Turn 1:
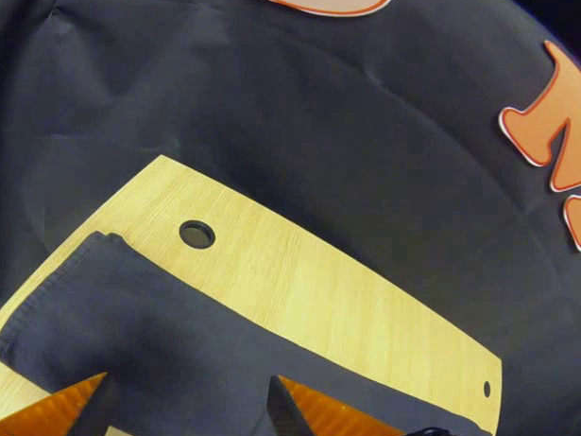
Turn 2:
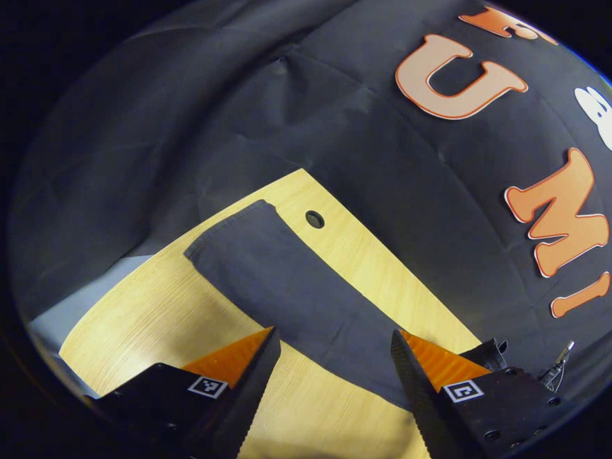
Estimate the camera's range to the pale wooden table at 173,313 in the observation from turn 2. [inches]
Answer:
9.7 inches
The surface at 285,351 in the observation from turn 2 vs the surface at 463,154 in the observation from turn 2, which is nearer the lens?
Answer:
the surface at 285,351 in the observation from turn 2
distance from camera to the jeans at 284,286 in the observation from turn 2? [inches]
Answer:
14.6 inches
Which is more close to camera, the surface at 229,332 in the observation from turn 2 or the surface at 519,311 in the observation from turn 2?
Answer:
the surface at 229,332 in the observation from turn 2
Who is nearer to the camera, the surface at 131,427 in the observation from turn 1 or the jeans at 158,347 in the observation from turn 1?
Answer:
the surface at 131,427 in the observation from turn 1
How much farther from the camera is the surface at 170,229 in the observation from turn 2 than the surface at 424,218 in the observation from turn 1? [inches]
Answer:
13.9 inches
